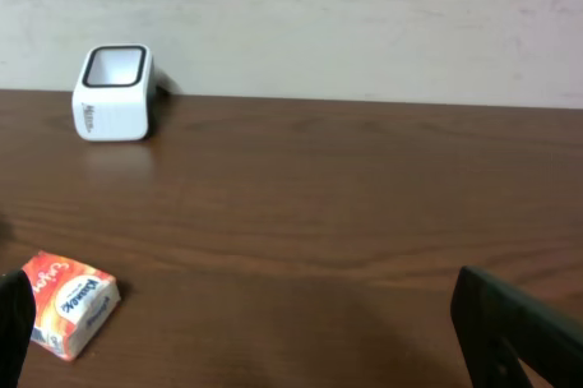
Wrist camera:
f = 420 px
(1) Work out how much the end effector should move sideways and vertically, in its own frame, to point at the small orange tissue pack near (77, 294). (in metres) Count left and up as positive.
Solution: [0.108, -0.125]
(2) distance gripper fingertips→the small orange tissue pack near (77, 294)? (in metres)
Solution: 0.215
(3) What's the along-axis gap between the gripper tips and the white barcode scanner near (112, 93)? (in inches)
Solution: 15.4
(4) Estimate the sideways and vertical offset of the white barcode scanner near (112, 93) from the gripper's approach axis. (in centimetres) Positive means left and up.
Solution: [14.8, -6.1]
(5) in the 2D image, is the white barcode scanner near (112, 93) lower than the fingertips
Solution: no
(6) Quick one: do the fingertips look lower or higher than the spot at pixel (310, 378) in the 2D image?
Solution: higher
